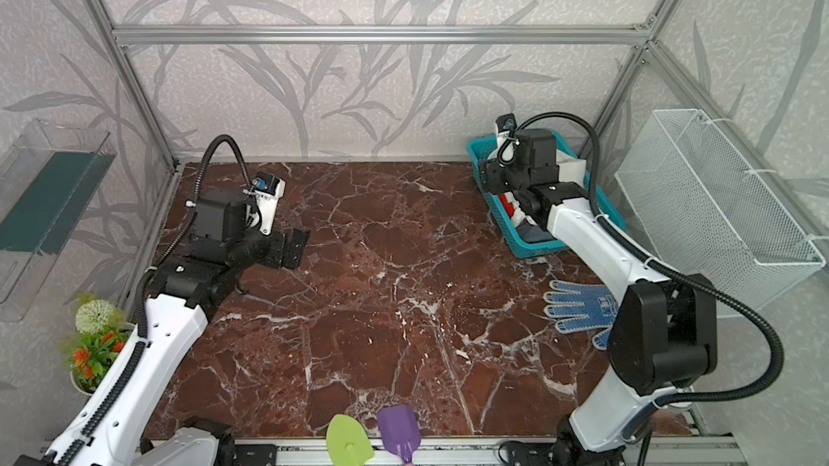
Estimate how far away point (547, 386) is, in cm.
84.4
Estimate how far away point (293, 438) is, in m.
0.787
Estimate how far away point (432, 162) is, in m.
1.245
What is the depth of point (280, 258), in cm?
67.9
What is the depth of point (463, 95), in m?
1.136
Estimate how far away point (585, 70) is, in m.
1.076
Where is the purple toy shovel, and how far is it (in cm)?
(399, 425), 79.0 cm
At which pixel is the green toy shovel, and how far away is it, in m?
(349, 451), 0.763 m
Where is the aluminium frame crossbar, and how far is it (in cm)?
(598, 35), 97.0 cm
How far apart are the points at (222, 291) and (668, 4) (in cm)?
104.5
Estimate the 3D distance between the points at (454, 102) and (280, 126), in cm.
47.9
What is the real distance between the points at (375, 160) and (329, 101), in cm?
23.5
